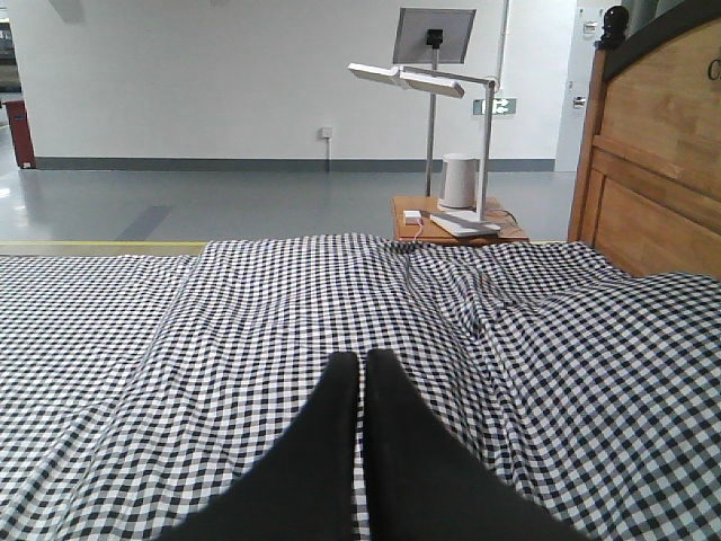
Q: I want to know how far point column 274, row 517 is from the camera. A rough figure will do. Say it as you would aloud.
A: six centimetres
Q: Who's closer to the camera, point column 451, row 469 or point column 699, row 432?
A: point column 451, row 469
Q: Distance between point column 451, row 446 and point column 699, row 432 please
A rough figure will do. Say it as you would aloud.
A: sixty-seven centimetres
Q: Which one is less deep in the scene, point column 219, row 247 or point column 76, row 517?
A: point column 76, row 517
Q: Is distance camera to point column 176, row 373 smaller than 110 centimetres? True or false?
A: true
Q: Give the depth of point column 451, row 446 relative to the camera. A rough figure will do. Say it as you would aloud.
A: eight centimetres
